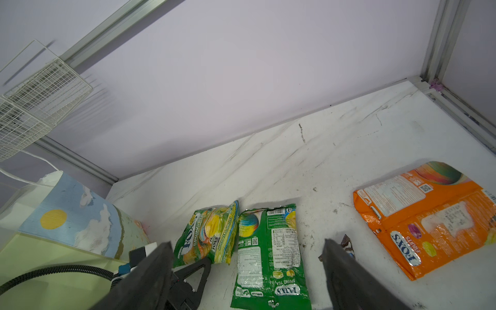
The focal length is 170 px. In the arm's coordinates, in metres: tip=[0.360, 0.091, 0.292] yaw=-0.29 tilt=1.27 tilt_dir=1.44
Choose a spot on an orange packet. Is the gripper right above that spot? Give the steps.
Orange packet: at (427, 211)
Going straight down, the gripper lands at: (322, 299)
Error right in the image ~ 0.176 m
Error up in the image ~ 0.082 m
Image right, in the arm's axes = (cos(yaw), sin(yaw)) = (cos(-0.29), sin(-0.29)) = (0.958, -0.286)
Image up, in the arm's axes = (-sin(yaw), cos(yaw)) = (0.286, 0.958)
Move = error right * image right + error up * image up = 0.176 * (0.958, -0.286) + 0.082 * (0.286, 0.958) = (0.192, 0.028) m
New position = tip + move = (0.360, 0.091) + (0.192, 0.028) = (0.552, 0.119) m
Distance to move = sqrt(0.192**2 + 0.028**2) = 0.194 m
Lined up (within 0.02 m)? 0.194 >= 0.02, so no
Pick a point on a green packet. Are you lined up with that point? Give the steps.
Green packet: at (269, 286)
Going straight down, the gripper lands at: (322, 299)
Error right in the image ~ -0.076 m
Error up in the image ~ 0.018 m
Image right, in the arm's axes = (cos(yaw), sin(yaw)) = (cos(-0.29), sin(-0.29)) = (0.958, -0.286)
Image up, in the arm's axes = (-sin(yaw), cos(yaw)) = (0.286, 0.958)
Move = error right * image right + error up * image up = -0.076 * (0.958, -0.286) + 0.018 * (0.286, 0.958) = (-0.068, 0.039) m
New position = tip + move = (0.360, 0.091) + (-0.068, 0.039) = (0.292, 0.130) m
Distance to move = sqrt((-0.068)**2 + 0.039**2) = 0.078 m
Lined up (within 0.02 m)? 0.078 >= 0.02, so no
